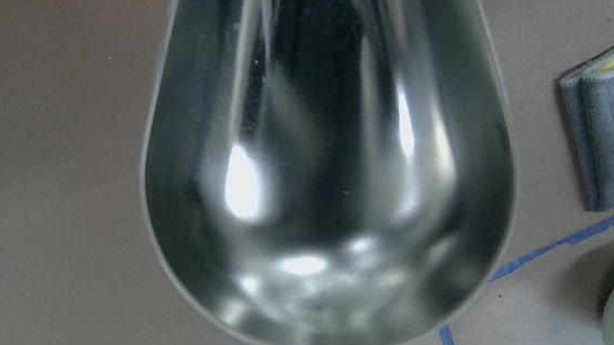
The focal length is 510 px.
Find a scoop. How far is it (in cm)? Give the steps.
Pixel: (330, 166)
Edge pixels: (148, 218), (510, 218)
Size in the image = 510 - 148 = 362 px
Actual size: about 11.0 cm
Distance = focal length * actual size / size in the image = 510 * 11.0 / 362 = 15.5 cm
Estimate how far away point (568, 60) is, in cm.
40.2
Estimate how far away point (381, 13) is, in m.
0.17
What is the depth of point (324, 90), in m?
0.16
